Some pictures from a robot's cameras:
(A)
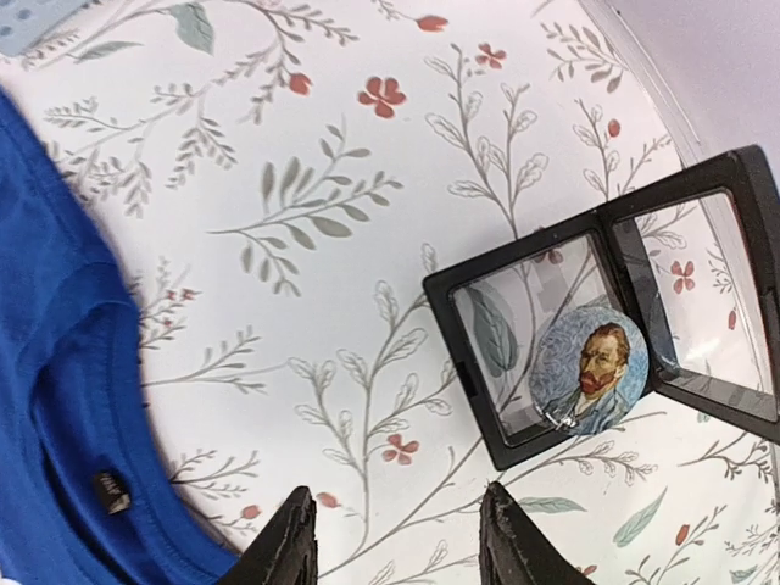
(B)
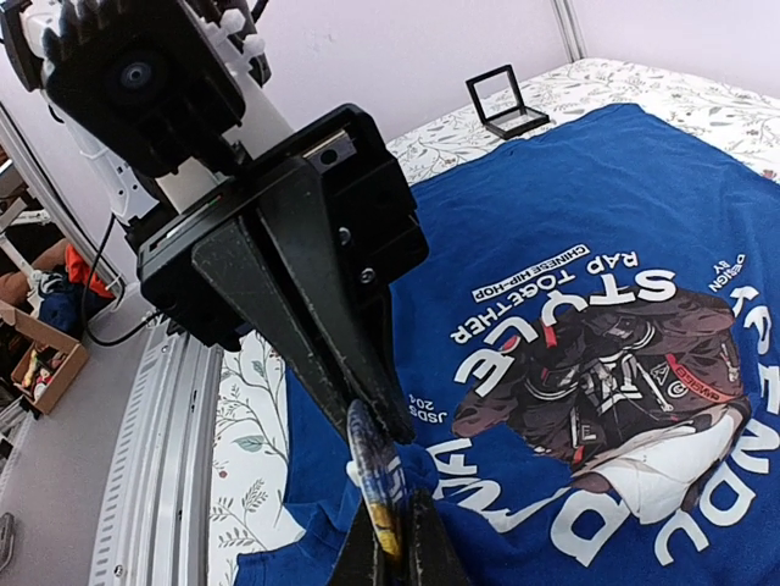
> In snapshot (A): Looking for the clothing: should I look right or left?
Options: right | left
right
